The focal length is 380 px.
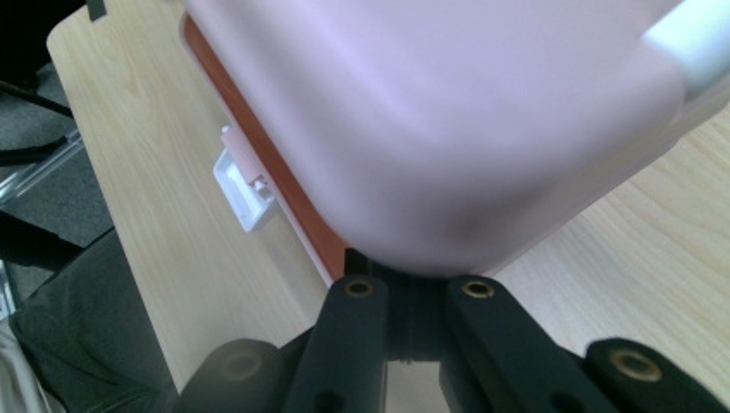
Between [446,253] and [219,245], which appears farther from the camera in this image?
[219,245]

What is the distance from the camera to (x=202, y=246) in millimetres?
309

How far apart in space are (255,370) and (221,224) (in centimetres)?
27.5

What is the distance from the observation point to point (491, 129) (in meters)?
0.072

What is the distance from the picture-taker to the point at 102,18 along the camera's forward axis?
0.425 meters

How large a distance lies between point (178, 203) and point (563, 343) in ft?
1.037

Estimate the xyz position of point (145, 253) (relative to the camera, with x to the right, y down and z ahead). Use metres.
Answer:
(-0.187, 0.041, 0.319)

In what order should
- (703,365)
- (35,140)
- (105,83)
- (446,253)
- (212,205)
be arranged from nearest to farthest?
1. (446,253)
2. (703,365)
3. (212,205)
4. (105,83)
5. (35,140)

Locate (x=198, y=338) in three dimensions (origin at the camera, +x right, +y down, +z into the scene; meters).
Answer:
(-0.127, 0.102, 0.287)

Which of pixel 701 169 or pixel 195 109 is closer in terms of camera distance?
pixel 701 169

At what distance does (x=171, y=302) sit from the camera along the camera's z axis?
30.1cm

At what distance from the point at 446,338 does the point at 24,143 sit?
66.92 inches

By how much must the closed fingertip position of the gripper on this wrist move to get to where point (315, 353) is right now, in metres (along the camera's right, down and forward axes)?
(-0.016, 0.016, -0.055)

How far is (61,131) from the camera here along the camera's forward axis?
125.6 centimetres

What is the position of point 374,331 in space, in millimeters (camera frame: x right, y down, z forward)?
(2, 21, 63)

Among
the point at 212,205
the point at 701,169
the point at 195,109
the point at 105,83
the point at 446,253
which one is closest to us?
the point at 446,253

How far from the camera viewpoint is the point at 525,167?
0.072 meters

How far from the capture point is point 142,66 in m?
0.388

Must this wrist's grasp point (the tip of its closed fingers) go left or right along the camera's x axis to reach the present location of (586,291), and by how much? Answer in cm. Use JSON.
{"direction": "right", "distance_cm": 13.6}

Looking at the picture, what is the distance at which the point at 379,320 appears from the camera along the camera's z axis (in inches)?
2.58

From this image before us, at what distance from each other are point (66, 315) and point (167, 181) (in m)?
0.197

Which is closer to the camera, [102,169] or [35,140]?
[102,169]

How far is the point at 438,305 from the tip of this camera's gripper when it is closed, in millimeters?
33

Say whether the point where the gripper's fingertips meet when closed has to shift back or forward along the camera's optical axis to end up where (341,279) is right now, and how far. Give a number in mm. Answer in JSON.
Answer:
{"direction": "back", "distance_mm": 34}

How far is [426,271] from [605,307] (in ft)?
0.693

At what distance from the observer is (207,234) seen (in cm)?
31.1

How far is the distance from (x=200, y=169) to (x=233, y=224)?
64mm
